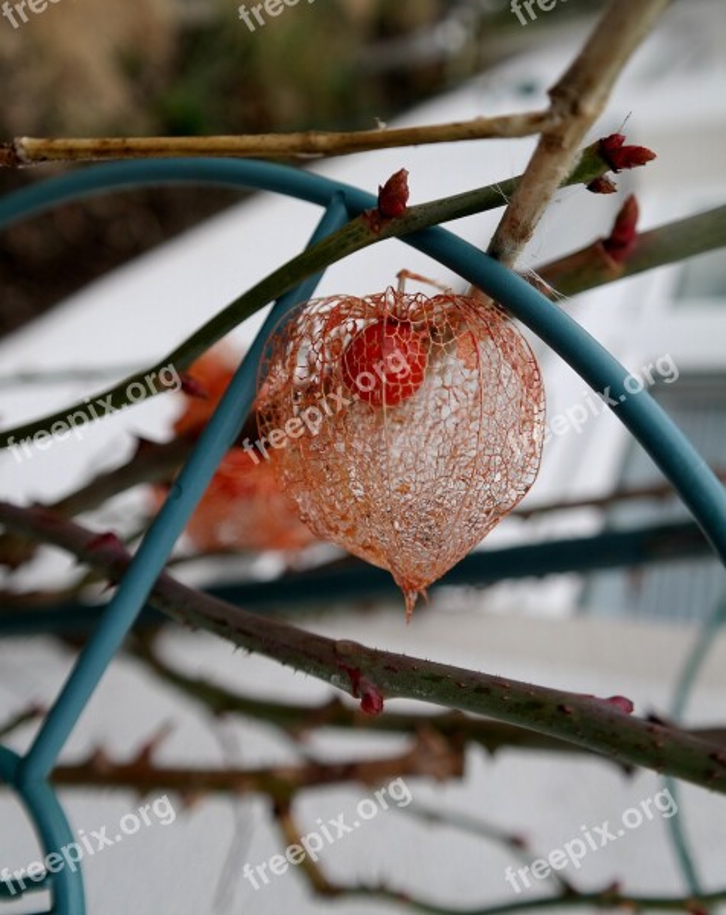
**Tell me the distance from the viewpoint to the orange physalis fruit seen at x=401, y=426.**
23.5 cm

**Tell me the distance from the viewpoint to the orange berry inside husk seen at x=385, y=363.**
22.8 cm

**Tell me the distance from the viewpoint to point x=121, y=606.**
24.2 cm

**Tell me the distance from the viewpoint to the reddish bud tip seen at x=624, y=231.**
25.1 cm

**Tell me the distance from the viewpoint to point x=333, y=194.**
24.0 cm

**Tell me the distance from the viewpoint to point x=705, y=758.**
21.6 cm

**Give me the direct distance from the orange berry inside husk seen at x=385, y=363 to the orange physalis fruit seen at x=401, y=426.**
1.2 cm

**Estimate the distance that separates point x=333, y=194 and the reddish bud tip seen at x=624, y=231.**
5.2 cm

